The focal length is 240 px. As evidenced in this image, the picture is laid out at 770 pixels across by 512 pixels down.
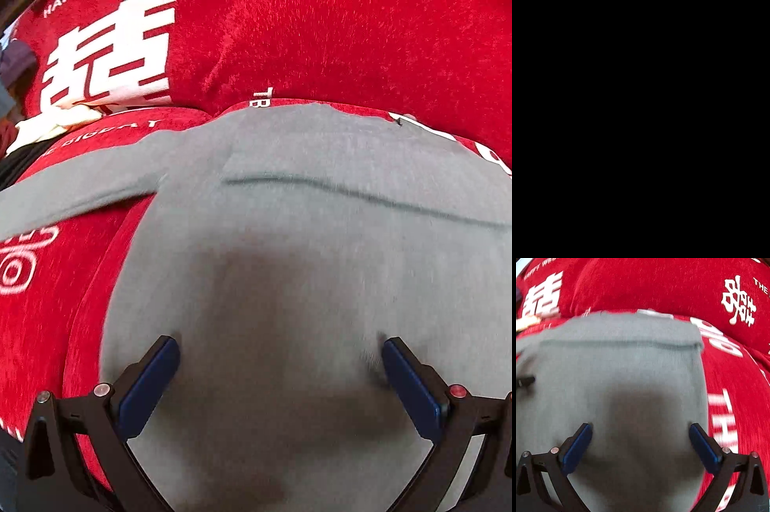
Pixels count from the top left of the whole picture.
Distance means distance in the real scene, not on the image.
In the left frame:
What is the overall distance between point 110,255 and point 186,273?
0.09 metres

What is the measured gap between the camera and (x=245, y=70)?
302 millimetres

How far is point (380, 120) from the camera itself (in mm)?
283

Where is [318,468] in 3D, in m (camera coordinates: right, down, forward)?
(0.026, 0.097, 0.077)

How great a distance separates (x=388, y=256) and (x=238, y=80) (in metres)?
0.36

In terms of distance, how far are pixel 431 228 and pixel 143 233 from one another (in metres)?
0.20

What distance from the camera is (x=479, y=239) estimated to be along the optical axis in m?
0.13

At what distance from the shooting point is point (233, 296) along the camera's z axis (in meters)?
0.12

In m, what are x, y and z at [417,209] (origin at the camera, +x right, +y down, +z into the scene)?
(0.121, -0.037, 0.153)

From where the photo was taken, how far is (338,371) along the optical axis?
0.10 meters

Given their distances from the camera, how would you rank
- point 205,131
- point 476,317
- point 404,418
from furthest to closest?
point 205,131, point 476,317, point 404,418

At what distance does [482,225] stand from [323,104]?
27.0 cm

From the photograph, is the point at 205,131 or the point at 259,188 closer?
the point at 259,188

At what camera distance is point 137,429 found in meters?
0.06

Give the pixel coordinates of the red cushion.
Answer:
(21, 315)

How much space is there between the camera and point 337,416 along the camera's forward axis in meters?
0.09

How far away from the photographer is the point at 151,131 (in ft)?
1.00

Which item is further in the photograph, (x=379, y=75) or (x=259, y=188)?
(x=379, y=75)
